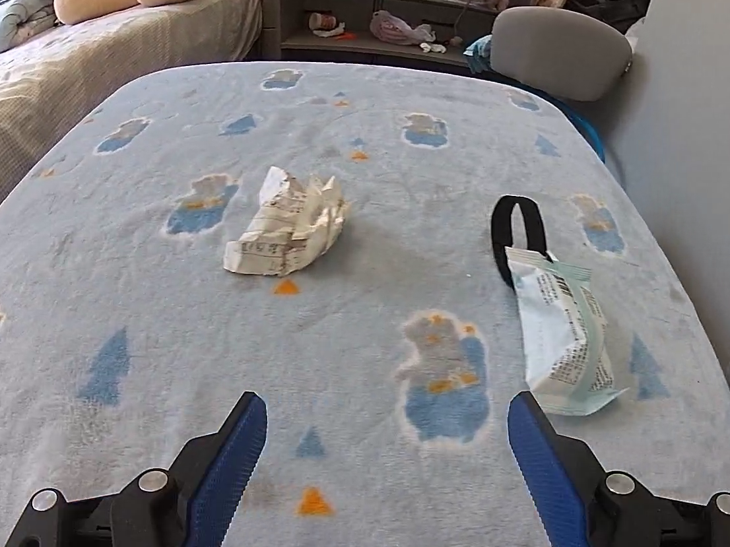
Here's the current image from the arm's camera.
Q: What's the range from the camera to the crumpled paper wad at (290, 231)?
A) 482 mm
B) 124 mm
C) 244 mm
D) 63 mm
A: C)
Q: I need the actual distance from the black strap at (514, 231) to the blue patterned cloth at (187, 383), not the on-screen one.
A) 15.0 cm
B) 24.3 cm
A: B)
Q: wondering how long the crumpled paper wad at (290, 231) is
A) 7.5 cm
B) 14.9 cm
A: A)
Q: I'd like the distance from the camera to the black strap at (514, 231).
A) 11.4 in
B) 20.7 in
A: A)
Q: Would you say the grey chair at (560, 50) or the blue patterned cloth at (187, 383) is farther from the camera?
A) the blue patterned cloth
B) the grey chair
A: B)
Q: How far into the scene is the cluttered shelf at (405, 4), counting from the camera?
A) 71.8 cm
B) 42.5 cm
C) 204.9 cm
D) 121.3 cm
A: D)
